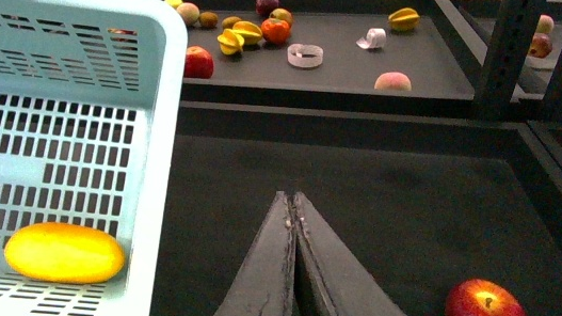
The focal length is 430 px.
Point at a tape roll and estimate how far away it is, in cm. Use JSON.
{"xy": [305, 54], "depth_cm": 114.2}
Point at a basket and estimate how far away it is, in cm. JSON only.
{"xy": [32, 59], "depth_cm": 42.7}
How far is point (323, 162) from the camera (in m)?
0.776
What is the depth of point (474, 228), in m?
0.636
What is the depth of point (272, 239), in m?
0.080
